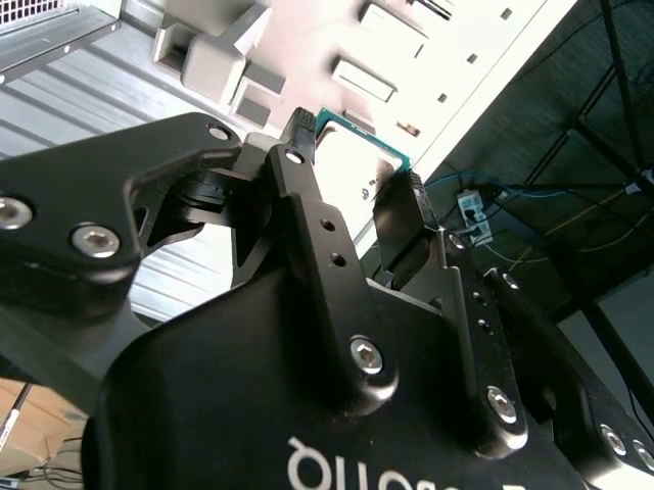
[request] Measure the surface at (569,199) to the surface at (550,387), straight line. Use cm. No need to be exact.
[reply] 148
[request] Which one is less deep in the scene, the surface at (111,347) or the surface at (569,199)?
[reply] surface at (111,347)
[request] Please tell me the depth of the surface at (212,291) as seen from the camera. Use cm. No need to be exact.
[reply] 54
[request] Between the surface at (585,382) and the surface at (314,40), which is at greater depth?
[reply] surface at (314,40)
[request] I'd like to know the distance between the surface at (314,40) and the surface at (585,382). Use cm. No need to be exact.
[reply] 32
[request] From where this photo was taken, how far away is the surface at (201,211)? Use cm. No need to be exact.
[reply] 11
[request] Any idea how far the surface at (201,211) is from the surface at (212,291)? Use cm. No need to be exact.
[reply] 46
